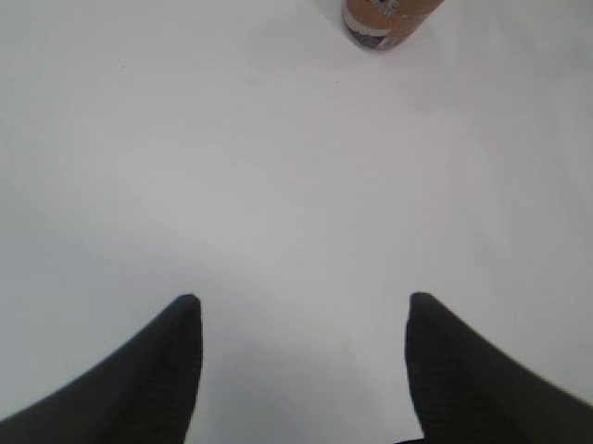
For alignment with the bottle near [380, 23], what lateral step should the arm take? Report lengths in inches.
right by 2.0
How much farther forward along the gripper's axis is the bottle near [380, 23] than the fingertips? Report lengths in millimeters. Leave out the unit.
228
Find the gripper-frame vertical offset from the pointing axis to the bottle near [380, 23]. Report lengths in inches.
up by 3.0
